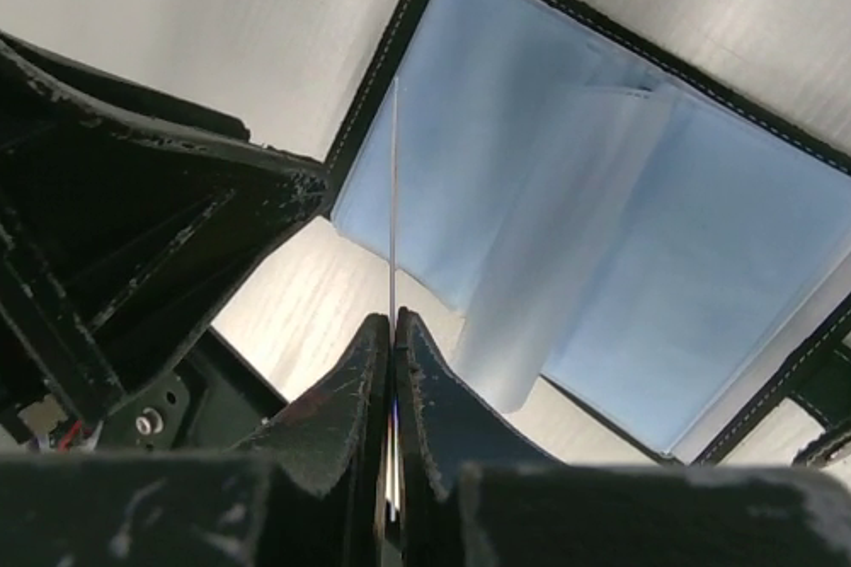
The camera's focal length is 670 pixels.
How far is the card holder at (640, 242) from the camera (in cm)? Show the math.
True size ≈ 16.4 cm
Edge pixels: (354, 100), (829, 370)
Size in the image = √((829 - 354)² + (370 - 100)²) = 546 px
Distance = focal length · true size / size in the image = 670 · 16.4 / 546 = 20.1 cm
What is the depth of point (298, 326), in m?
0.28
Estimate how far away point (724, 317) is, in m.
0.18
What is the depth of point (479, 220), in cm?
21.0
